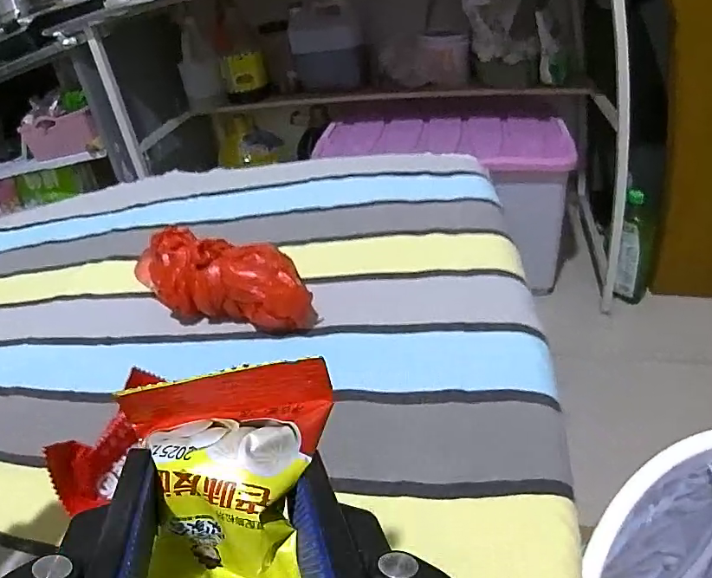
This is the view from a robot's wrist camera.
- camera range to the spot at pixel 553,257: 1072 millimeters
- proximity winner the spot at pixel 248,133 vs the spot at pixel 482,126: The spot at pixel 482,126
- farther item, the spot at pixel 377,178 vs the spot at pixel 596,375: The spot at pixel 596,375
- depth reading for the spot at pixel 21,526: 206 millimeters
- the spot at pixel 79,332 z distance from camera: 337 millimeters
- Euclidean the spot at pixel 21,526–the spot at pixel 79,332: 162 millimeters
